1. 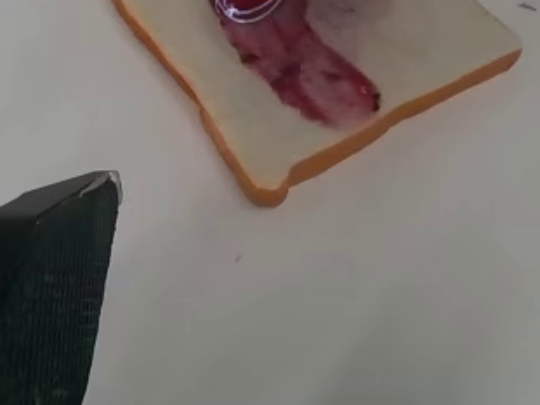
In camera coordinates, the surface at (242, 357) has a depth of 17 cm.
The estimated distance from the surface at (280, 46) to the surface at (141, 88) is 4 cm.
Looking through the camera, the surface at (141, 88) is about 21 cm away.
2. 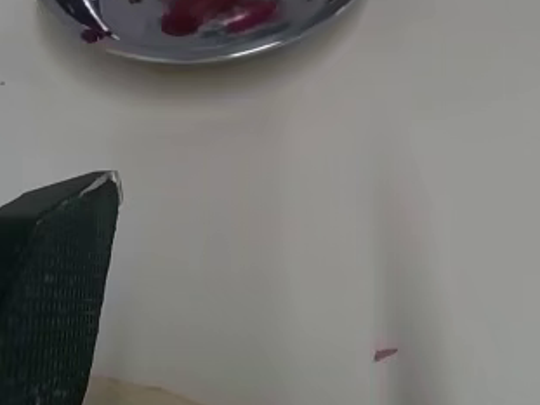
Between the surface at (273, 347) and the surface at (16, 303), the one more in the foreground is the surface at (16, 303).
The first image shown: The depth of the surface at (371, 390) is 17 cm.
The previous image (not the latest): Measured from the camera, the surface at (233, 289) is 18 cm away.
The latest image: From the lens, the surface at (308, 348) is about 19 cm away.
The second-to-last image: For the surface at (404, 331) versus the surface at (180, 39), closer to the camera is the surface at (404, 331).
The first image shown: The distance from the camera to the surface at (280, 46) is 21 cm.
